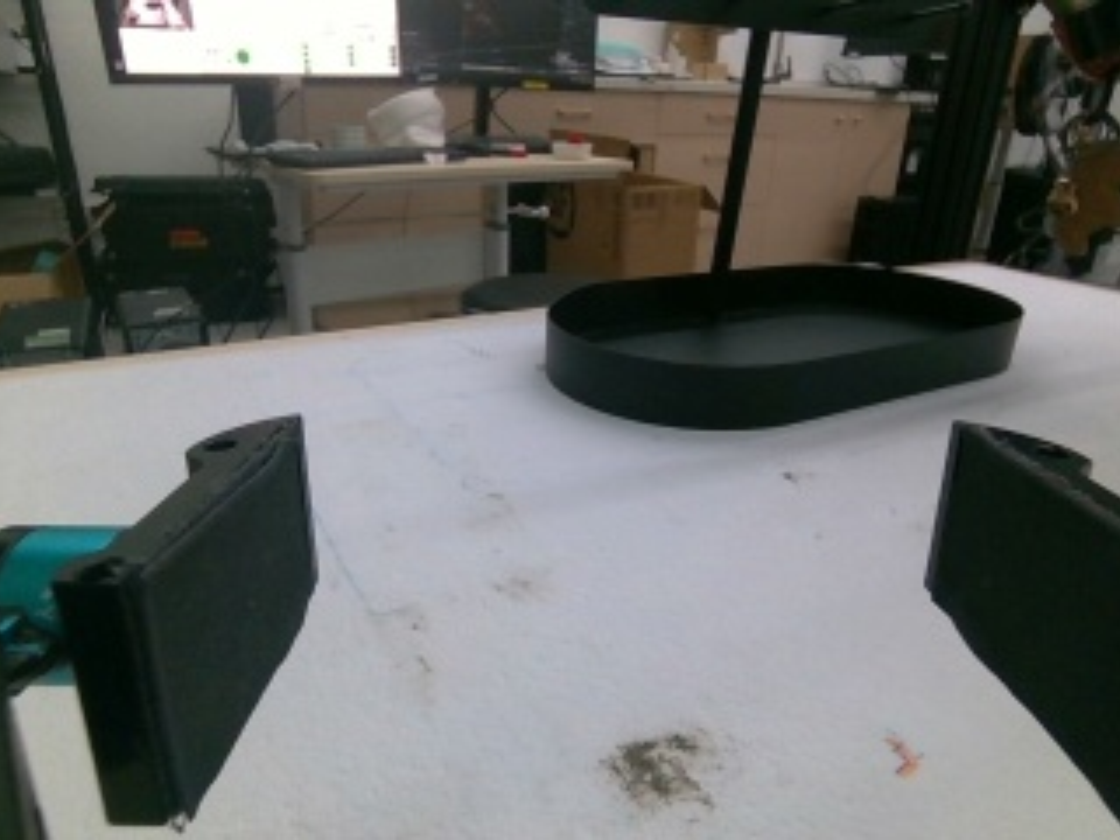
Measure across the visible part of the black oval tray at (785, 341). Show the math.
Physical size ≈ 26.0 cm
Opposite edges: (546, 365), (1020, 326)
Size in pixels = √((1020 - 546)² + (365 - 326)²) = 476 px
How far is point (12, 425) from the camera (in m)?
0.33
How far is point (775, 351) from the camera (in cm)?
46.2
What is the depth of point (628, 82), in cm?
251.7
